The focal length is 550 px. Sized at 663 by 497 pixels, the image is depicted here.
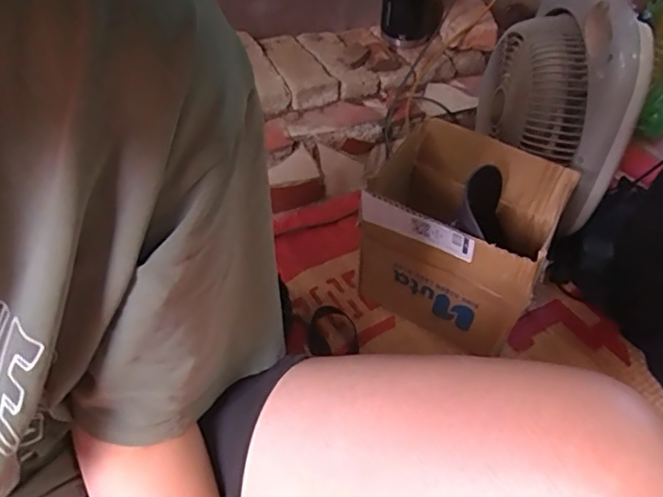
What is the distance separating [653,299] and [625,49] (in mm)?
352

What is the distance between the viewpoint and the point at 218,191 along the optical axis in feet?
0.771

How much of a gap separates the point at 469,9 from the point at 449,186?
50.4 centimetres

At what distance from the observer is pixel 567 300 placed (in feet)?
2.798

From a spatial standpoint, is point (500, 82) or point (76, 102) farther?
point (500, 82)

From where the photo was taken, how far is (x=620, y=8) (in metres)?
0.686

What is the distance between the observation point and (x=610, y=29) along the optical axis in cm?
67.2

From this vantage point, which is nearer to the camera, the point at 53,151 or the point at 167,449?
the point at 53,151

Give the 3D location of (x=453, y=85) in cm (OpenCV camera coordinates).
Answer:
(23.9, -31.6, 104.9)

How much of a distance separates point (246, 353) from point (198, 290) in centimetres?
11.5

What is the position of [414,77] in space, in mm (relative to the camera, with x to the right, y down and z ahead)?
(159, -325, 1029)

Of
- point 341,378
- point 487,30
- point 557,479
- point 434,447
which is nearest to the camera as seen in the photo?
point 557,479

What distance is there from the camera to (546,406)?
10.37 inches

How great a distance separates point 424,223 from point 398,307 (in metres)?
0.189

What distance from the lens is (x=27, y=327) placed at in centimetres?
22.5

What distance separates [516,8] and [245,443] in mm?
1275

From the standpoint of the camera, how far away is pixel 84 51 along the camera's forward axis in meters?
0.181

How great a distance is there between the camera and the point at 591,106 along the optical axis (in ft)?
2.373

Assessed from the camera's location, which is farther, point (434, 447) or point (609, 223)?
point (609, 223)

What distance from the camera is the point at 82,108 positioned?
0.189 m

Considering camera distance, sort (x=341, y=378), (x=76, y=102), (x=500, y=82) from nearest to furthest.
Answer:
(x=76, y=102) < (x=341, y=378) < (x=500, y=82)

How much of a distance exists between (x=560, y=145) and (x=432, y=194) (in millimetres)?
194

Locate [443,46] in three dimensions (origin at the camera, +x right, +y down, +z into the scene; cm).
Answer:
(22.0, -39.4, 105.6)
